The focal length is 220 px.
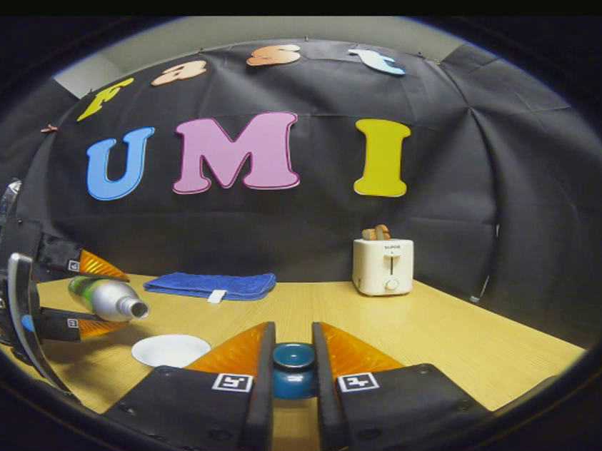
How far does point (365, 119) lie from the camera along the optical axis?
1.812 ft

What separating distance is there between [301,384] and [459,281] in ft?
2.407

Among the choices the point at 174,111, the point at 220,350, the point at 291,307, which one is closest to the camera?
the point at 220,350

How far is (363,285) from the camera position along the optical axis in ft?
1.522

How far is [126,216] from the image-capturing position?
547 mm

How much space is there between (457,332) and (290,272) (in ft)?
1.635

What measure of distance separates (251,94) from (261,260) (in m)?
0.594

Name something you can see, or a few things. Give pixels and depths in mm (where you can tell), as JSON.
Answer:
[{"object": "table", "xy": [463, 342]}, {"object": "folded blue cloth", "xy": [211, 285], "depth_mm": 499}, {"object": "dark blue lid", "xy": [293, 355], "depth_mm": 96}, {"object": "cream toaster", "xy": [383, 265], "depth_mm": 437}, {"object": "bottle", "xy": [109, 299]}]

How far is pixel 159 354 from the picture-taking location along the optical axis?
14.0 cm

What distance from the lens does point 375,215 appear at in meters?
0.612

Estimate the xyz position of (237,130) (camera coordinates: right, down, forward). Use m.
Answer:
(-0.175, -0.316, 0.542)

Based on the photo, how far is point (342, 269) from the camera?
2.079ft

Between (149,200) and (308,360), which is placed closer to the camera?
(308,360)

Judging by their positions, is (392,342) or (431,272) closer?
(392,342)

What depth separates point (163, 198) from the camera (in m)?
0.557

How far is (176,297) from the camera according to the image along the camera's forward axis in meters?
0.425

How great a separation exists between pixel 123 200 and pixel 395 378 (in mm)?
820

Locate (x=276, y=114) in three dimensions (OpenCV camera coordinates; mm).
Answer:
(-67, -373, 543)
